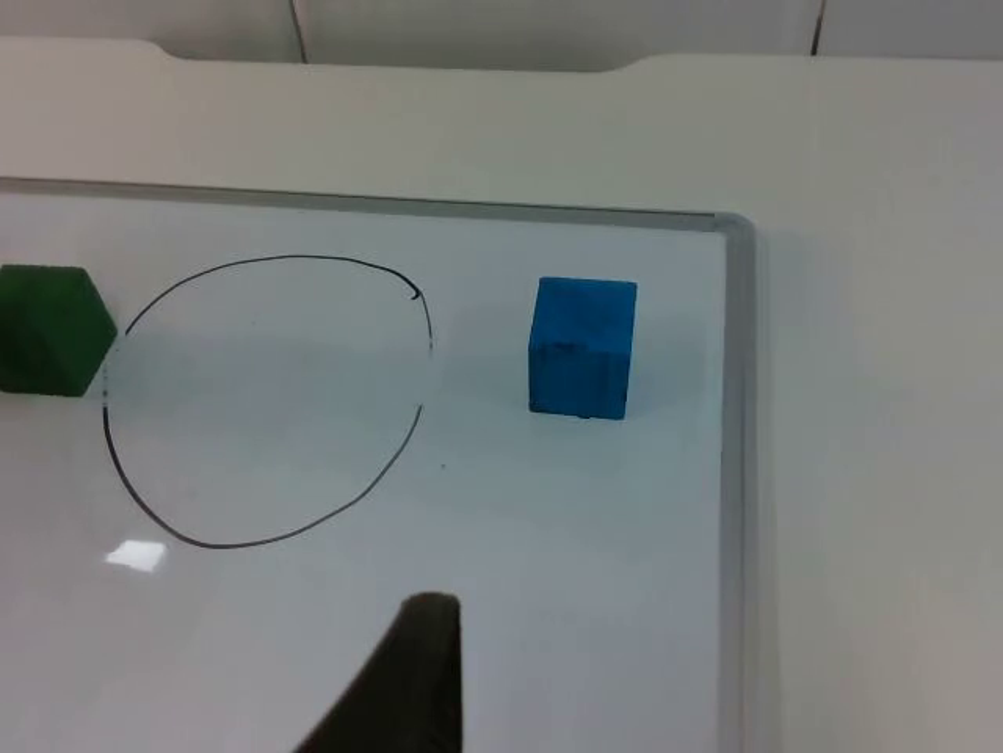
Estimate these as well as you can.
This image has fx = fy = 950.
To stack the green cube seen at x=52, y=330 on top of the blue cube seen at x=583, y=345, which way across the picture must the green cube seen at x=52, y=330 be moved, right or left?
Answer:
right
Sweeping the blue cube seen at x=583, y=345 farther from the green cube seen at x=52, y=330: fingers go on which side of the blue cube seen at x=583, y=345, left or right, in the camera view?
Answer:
left
